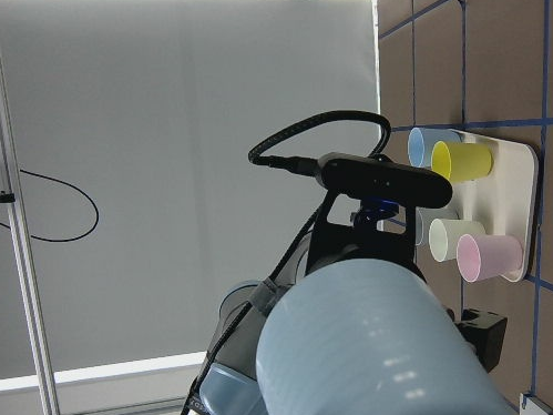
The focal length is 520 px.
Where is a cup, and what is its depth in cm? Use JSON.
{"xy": [484, 255], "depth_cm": 79.3}
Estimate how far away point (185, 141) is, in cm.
205.8
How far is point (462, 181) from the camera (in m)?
0.90
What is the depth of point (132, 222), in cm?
206.0
